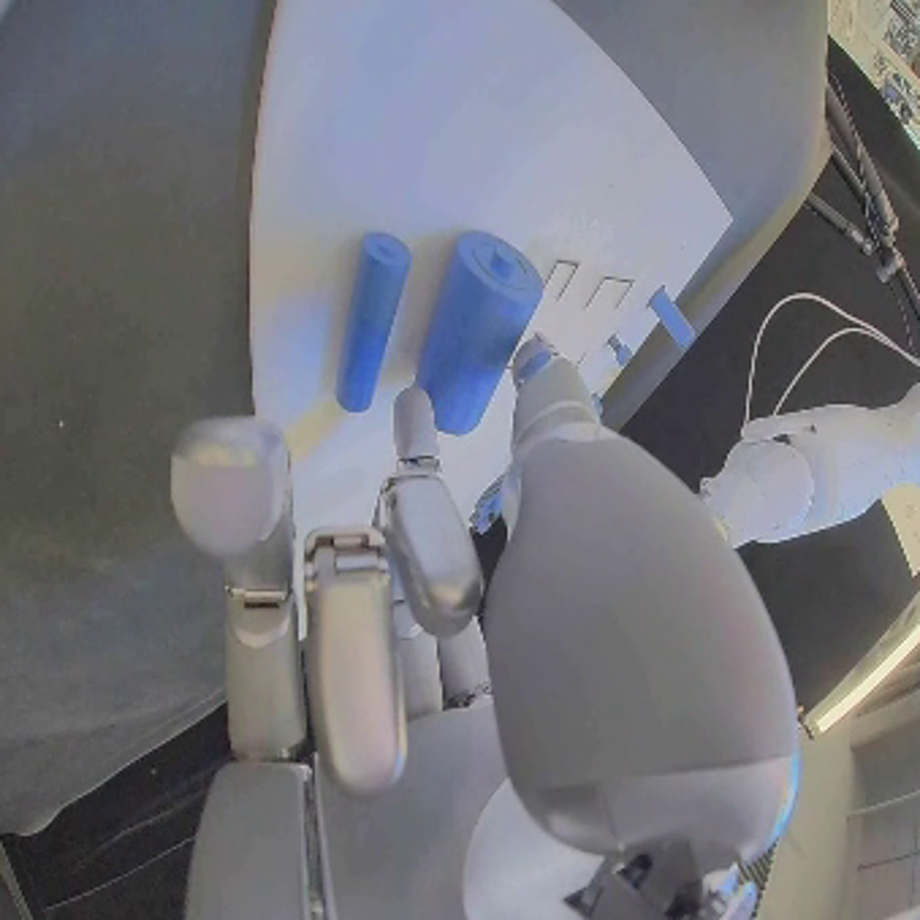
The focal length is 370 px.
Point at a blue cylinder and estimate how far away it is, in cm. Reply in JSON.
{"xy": [381, 270], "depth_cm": 8.7}
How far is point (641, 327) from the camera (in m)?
0.318
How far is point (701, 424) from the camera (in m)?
0.722
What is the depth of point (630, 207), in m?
0.163
